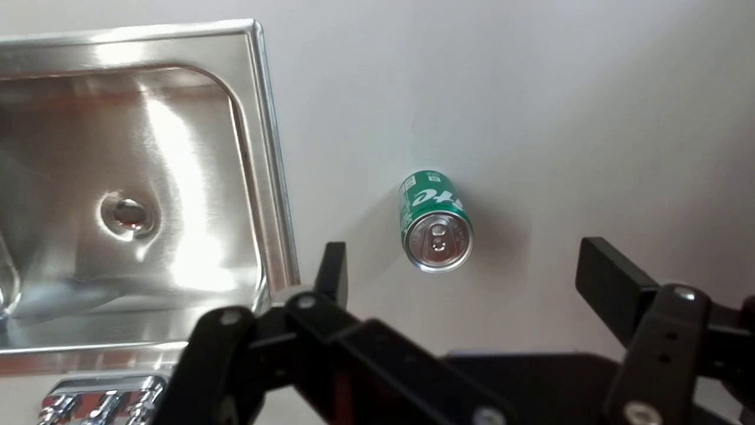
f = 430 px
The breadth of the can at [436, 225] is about 5 cm.
